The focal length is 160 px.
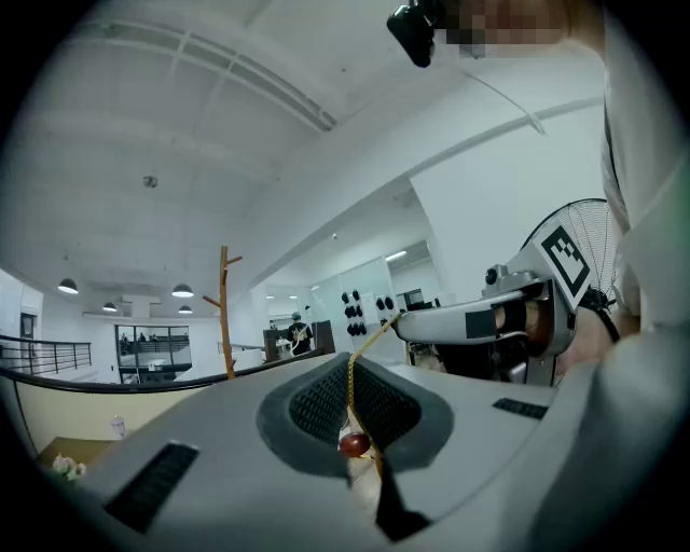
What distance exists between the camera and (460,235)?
873 mm

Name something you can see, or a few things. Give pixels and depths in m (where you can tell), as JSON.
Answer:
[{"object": "red-brown bead", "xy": [353, 441]}, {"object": "coat rack", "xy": [223, 313], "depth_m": 0.640}, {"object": "cord", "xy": [350, 390]}]

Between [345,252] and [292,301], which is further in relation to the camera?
[292,301]

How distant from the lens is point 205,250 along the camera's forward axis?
3.680 m

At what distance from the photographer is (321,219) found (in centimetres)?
155.2

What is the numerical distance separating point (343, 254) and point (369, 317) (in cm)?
160.1

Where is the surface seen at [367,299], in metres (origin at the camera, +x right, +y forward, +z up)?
(0.441, 3.530, -0.570)

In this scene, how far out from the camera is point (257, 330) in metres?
3.254

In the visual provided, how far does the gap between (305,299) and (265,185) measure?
3.176 m

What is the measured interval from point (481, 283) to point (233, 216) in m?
4.065

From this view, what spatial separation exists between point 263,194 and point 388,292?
3.038m

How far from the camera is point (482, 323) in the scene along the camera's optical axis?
0.096 metres

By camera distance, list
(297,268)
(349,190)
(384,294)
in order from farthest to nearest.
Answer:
(297,268) > (384,294) > (349,190)

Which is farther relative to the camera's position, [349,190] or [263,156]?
[263,156]

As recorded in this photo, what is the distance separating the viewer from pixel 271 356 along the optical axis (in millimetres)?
2326

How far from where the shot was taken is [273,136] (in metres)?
1.689

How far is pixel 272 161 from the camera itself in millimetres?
2095

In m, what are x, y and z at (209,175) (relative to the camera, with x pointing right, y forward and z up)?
(-2.168, 1.880, 1.554)
